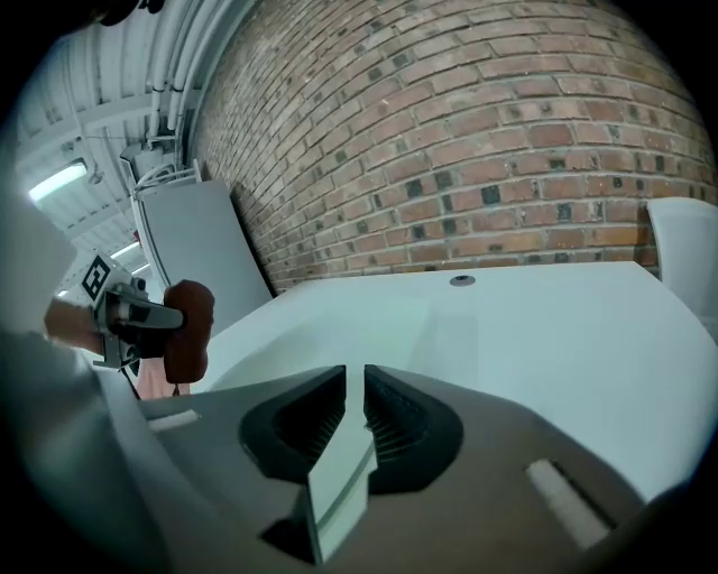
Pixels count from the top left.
Query: Check which of pixel (344, 133) and pixel (373, 348) is farther from the camera.
Result: pixel (344, 133)
Query: How far is pixel (376, 220) away from pixel (342, 352) in mm? Number only.
Result: 390
Query: Using depth, how far is pixel (448, 241) from pixel (344, 133) in mm? Number only.
Result: 439
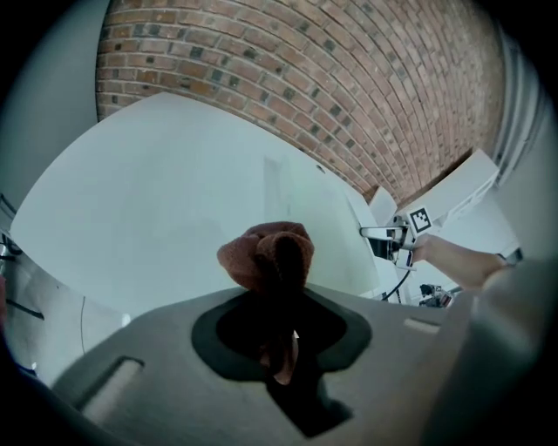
Query: Check which of pixel (280, 140) and pixel (200, 184) is farther from the camera.
Result: pixel (280, 140)
Query: How far is pixel (170, 288) away from pixel (200, 184) in mm? Number only.
Result: 170
Query: Using depth, how far is pixel (291, 132) from pixel (393, 198) in mm? Number only.
Result: 1066
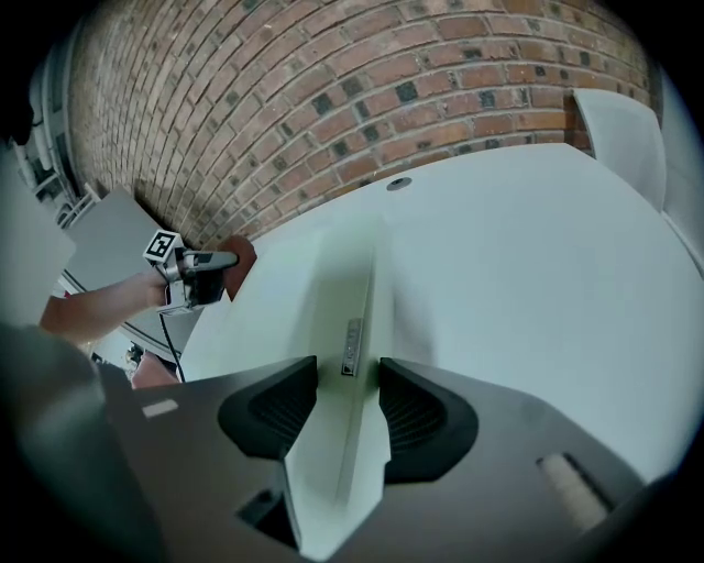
Query: Check which of pixel (296, 420) and pixel (361, 264) is farther from the camera.
Result: pixel (361, 264)
Query: How far is pixel (427, 147) away from pixel (237, 187) in mm? Number only.
Result: 604
Query: Using depth, how far is pixel (296, 420) from pixel (361, 264) in mm? Number only.
Result: 116
